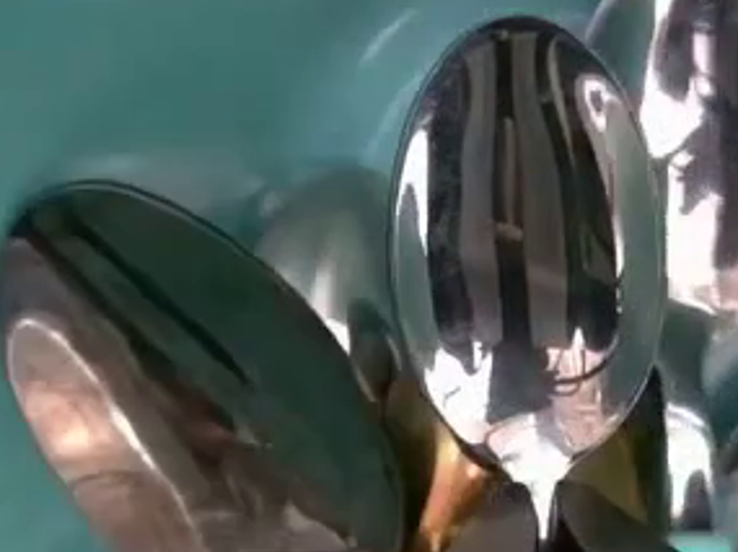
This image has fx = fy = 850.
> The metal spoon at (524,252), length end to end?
56 millimetres
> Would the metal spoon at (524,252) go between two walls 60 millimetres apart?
Yes
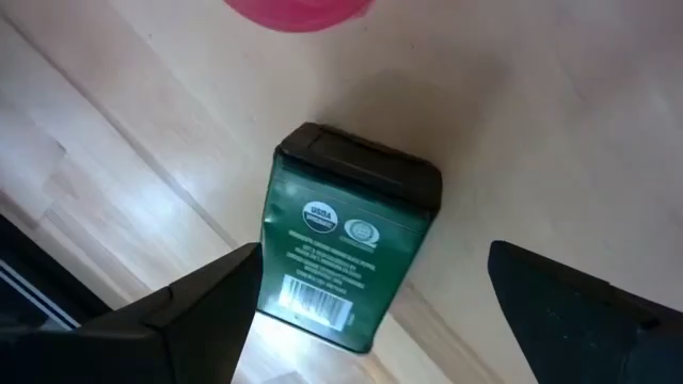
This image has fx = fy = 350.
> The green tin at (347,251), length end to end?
85 millimetres
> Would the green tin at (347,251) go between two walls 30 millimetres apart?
No
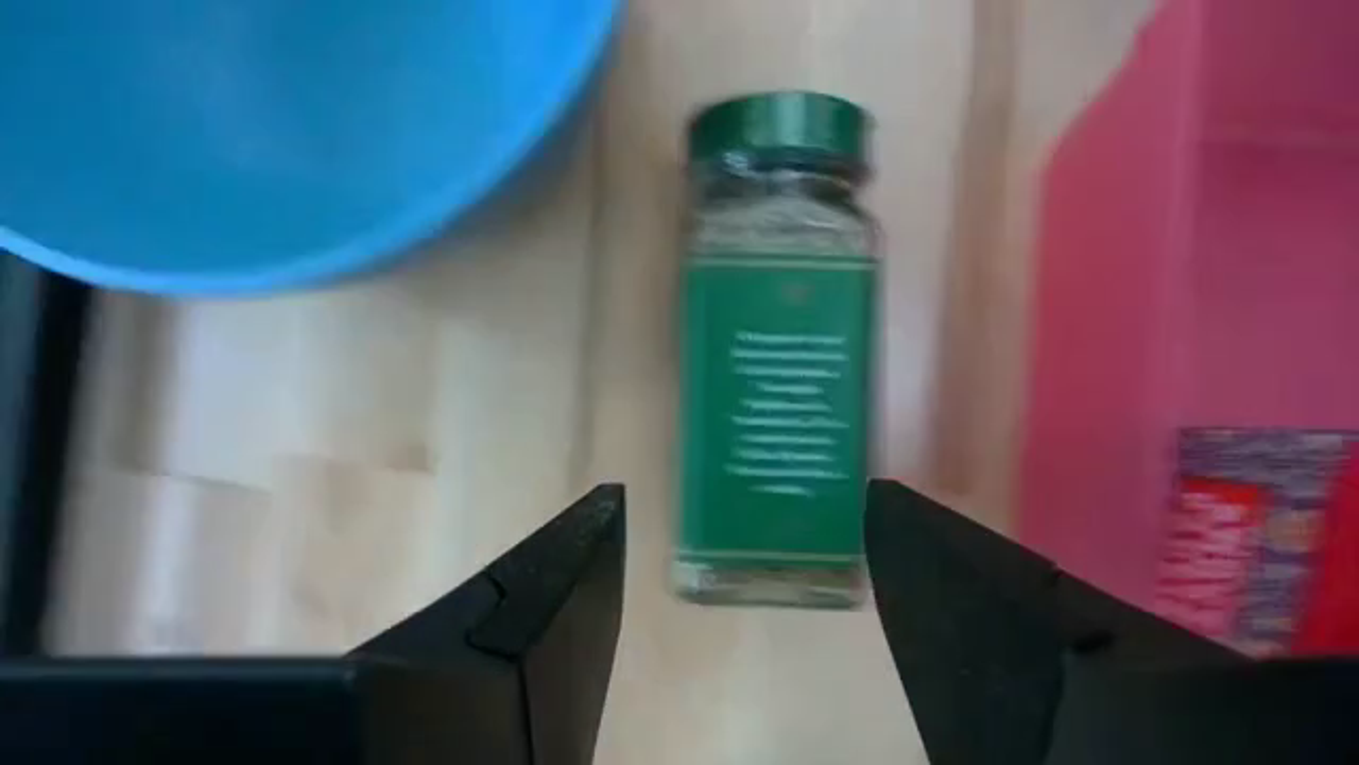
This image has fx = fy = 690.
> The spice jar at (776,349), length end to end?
104 millimetres
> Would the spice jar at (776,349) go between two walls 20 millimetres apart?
No
